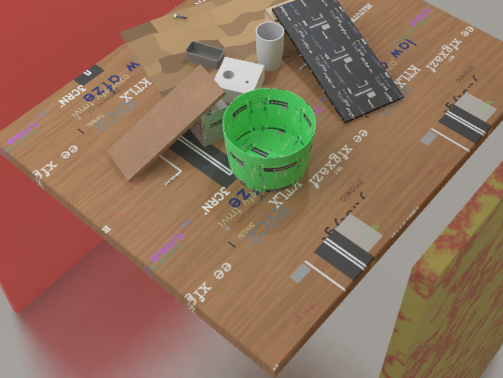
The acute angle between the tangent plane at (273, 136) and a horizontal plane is 0°.
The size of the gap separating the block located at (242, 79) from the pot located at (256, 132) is 4.7 centimetres.
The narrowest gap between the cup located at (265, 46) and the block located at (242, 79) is 1.8 centimetres.
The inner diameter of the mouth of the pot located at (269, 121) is 13.6 centimetres.
